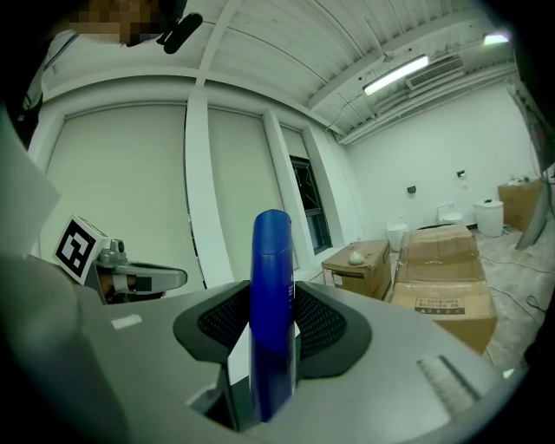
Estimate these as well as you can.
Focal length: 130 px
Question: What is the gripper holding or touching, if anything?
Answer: A blue bottle-like object

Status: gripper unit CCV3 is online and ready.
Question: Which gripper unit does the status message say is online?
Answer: The gripper unit that is online is CCV3.

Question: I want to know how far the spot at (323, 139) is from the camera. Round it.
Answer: 7 ft

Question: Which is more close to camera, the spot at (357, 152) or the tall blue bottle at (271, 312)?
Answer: the tall blue bottle at (271, 312)

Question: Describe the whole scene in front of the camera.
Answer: A wide-angle view shows a light-colored work surface with a blue bottle-like object upright between two dark gripper fingers. Another gripper-like device with a black-and-white square marker is on the left, and cardboard boxes sit on the right. Behind them are white walls, tall windows with pale coverings, and a white ceiling with bright light fixtures.

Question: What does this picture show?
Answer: It shows a gripper's view of a blue bottle-like object between its dark fingers, in a white-walled room with cardboard boxes.

